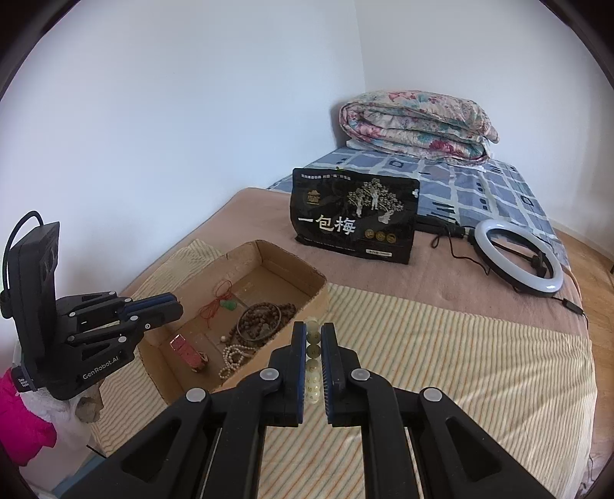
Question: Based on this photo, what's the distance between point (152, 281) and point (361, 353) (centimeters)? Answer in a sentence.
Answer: I get 44.2 cm.

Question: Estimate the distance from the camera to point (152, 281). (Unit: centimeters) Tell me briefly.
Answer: Estimated at 43.4 cm.

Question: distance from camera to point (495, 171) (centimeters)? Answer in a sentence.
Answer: I'd say 83.7 cm.

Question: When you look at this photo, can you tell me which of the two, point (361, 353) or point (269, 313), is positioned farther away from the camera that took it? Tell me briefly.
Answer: Point (269, 313), I'd say.

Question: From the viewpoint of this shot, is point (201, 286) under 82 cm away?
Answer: yes

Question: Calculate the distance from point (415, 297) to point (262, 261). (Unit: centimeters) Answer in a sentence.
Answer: It's about 27.0 cm.

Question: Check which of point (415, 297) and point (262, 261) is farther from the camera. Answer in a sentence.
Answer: Point (262, 261) sits farther back.

